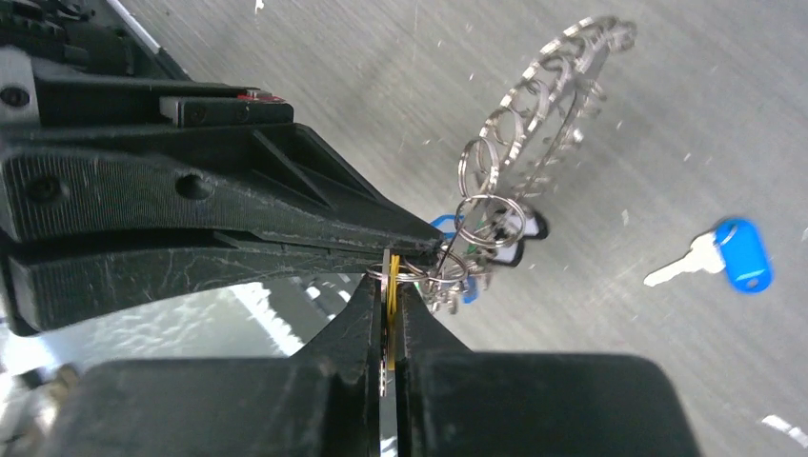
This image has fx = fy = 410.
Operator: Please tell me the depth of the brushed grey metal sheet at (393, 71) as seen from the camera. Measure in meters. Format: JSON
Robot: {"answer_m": 0.314}
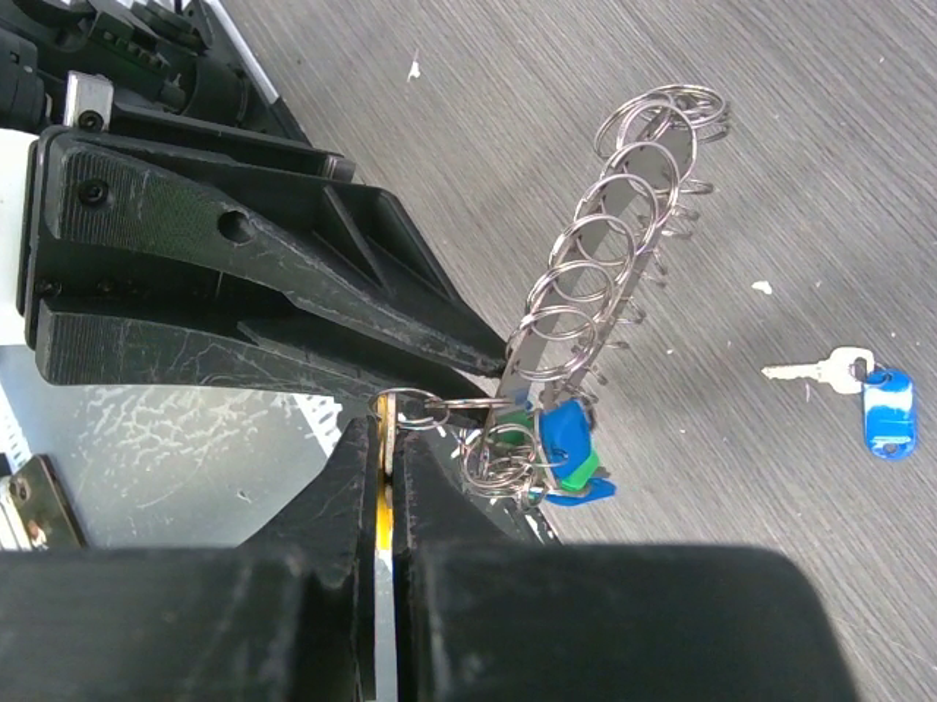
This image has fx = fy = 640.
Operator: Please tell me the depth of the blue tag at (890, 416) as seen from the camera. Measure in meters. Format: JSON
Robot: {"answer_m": 0.337}
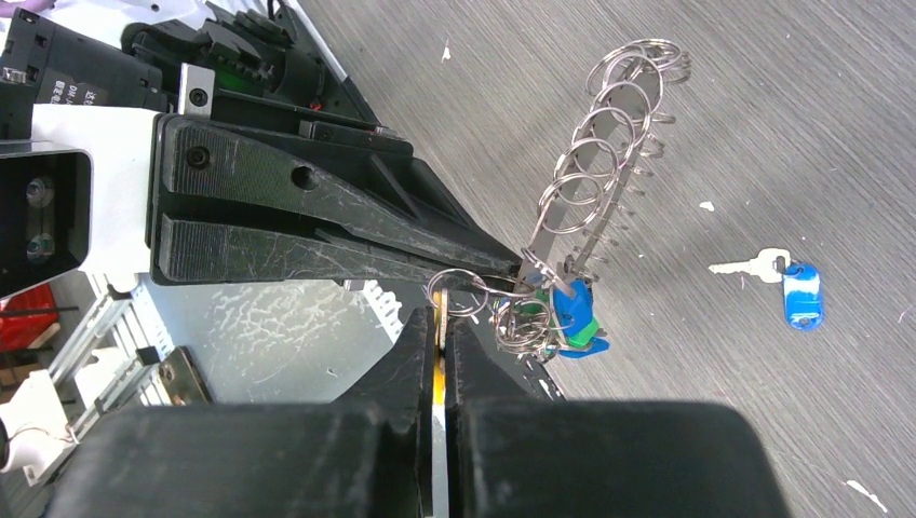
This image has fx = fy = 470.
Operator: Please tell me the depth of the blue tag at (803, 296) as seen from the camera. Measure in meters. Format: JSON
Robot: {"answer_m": 0.338}
